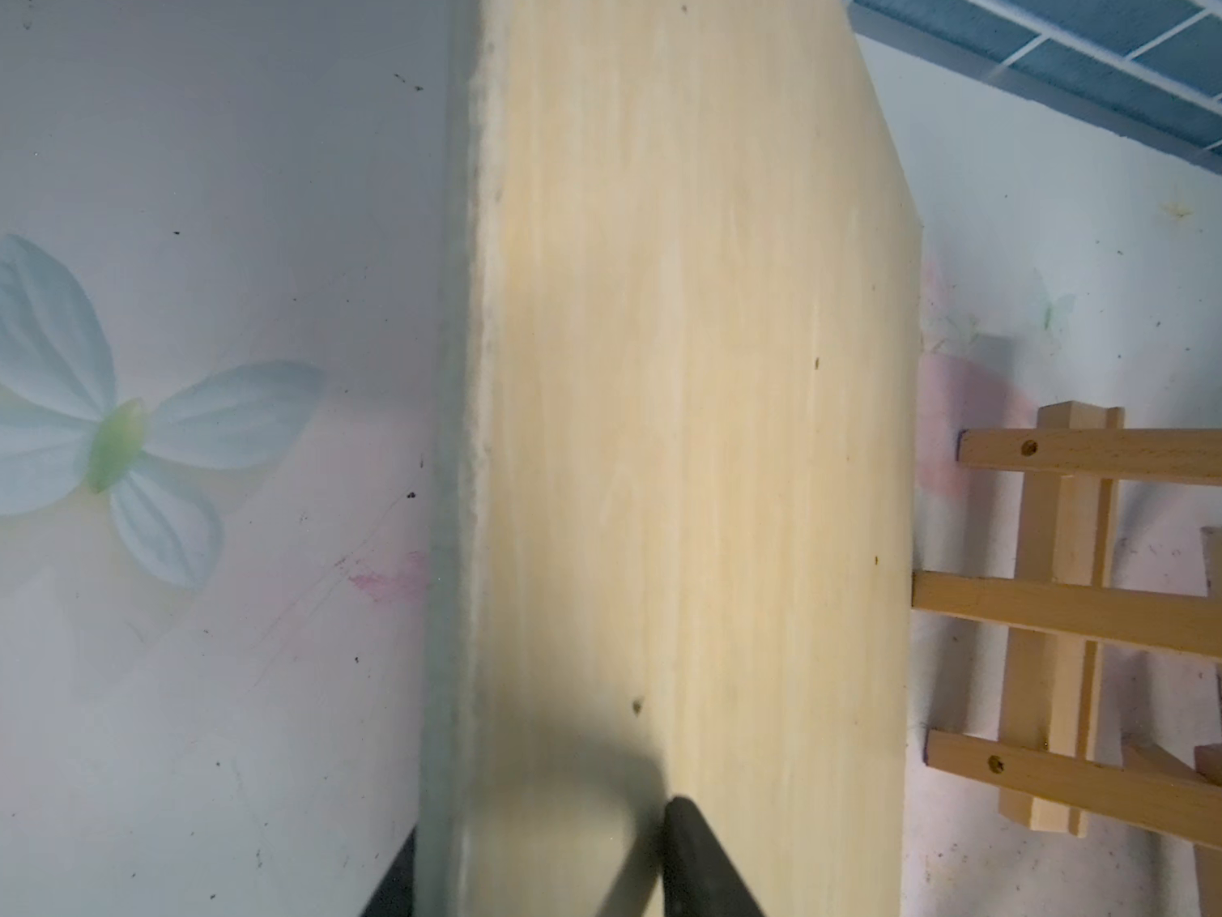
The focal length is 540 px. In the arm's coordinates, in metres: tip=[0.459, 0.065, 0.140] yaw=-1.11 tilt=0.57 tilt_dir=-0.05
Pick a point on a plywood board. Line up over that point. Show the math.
Plywood board: at (667, 624)
Where the gripper would land: (555, 811)
Error right in the picture ≈ 0.017 m
Error up in the picture ≈ 0.030 m
Picture right, in the arm's axes = (cos(yaw), sin(yaw)) = (cos(-1.11), sin(-1.11)) = (0.445, -0.896)
Picture up, in the arm's axes = (-sin(yaw), cos(yaw)) = (0.896, 0.445)
Move = error right × picture right + error up × picture up = 0.017 × (0.445, -0.896) + 0.030 × (0.896, 0.445) = (0.034, -0.002) m
Target = tip + move = (0.459, 0.065) + (0.034, -0.002) = (0.493, 0.063) m
Distance to move = √(0.034² + (-0.002)²) = 0.034 m
Lined up already (within 0.02 m)? 0.034 ≥ 0.02, so no
